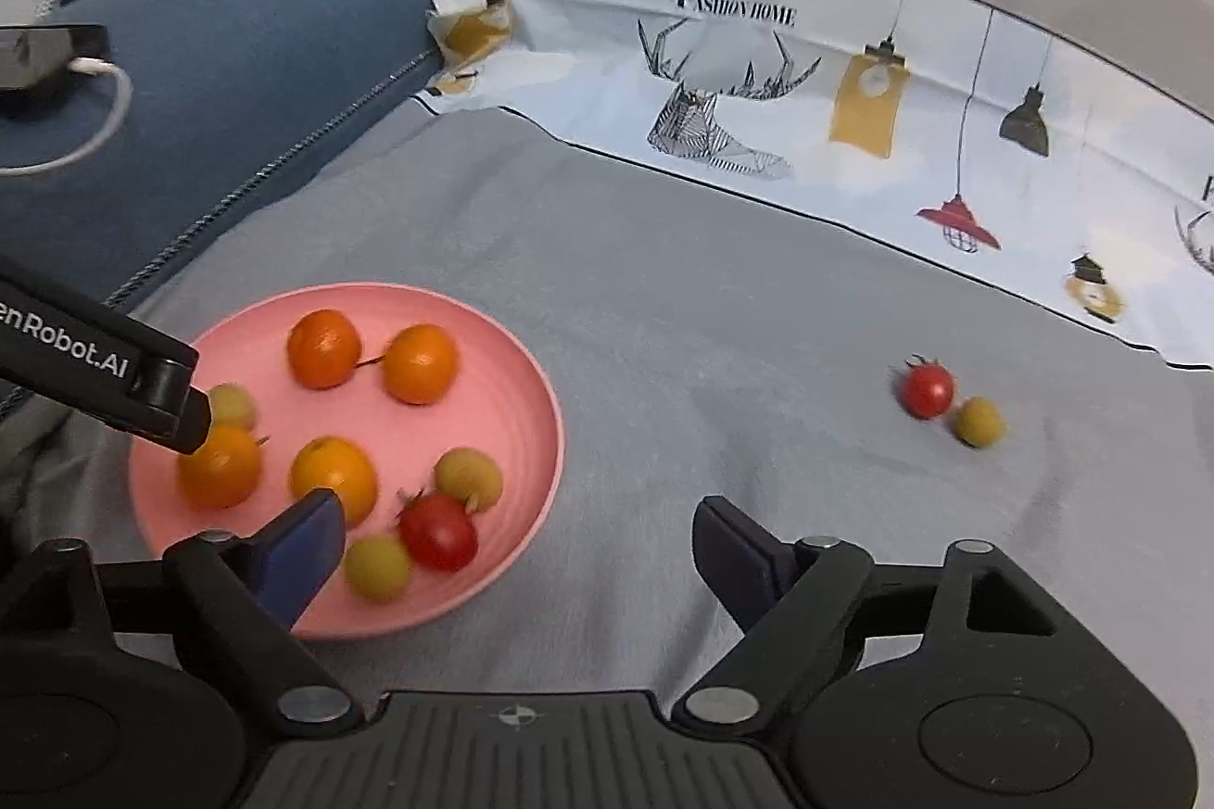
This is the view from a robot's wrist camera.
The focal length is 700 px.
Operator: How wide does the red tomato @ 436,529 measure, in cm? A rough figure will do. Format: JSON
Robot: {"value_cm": 3}
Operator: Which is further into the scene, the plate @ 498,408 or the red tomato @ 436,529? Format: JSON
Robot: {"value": "plate"}
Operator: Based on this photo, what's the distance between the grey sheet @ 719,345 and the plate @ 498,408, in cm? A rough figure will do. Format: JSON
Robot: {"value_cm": 14}
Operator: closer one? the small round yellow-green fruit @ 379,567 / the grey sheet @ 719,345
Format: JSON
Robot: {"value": "small round yellow-green fruit"}
